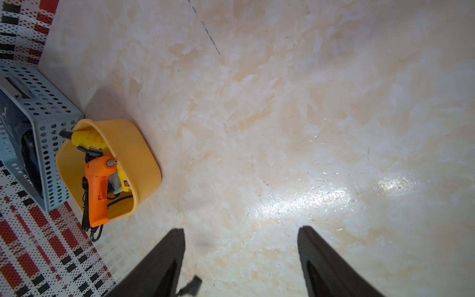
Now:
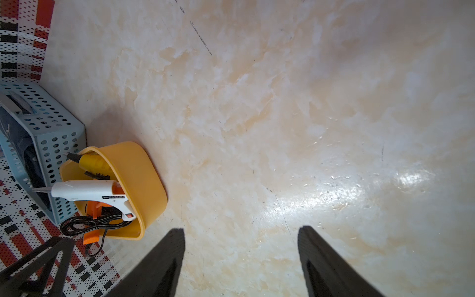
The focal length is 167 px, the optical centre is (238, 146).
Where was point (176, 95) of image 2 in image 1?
[182, 89]
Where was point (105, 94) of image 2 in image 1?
[109, 84]
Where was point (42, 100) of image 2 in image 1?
[41, 85]
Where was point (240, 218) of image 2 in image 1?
[236, 209]
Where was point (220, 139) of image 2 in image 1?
[222, 134]
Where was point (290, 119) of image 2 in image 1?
[289, 118]
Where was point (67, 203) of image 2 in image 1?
[60, 191]
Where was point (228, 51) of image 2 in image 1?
[236, 52]
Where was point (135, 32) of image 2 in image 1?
[146, 26]
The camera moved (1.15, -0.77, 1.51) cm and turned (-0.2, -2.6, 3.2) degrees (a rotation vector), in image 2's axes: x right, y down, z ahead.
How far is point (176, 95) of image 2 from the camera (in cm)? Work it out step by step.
Match in image 1: (182, 89)
Lens distortion: small
Without the rotation = (182, 89) rotated by (0.2, 2.6, -3.2) degrees = (187, 92)
Shift in x = 187 - 176 = 11 px
Pixels from centre = 187 - 238 = -51 px
Depth = (focal length * move right - pixels from centre * move ahead) / shift = (167 * 1.15 - (-51) * 1.51) / 11 = (192.05 - (-77.01)) / 11 = 269.06 / 11 = 24.5 cm
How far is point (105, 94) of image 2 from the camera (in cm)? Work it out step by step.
Match in image 1: (109, 84)
Lens distortion: small
Without the rotation = (109, 84) rotated by (0.2, 2.6, -3.2) degrees = (117, 92)
Shift in x = 117 - 105 = 12 px
Pixels from centre = 117 - 238 = -121 px
Depth = (focal length * move right - pixels from centre * move ahead) / shift = (167 * 1.15 - (-121) * 1.51) / 12 = (192.05 - (-182.71)) / 12 = 374.76 / 12 = 31.2 cm
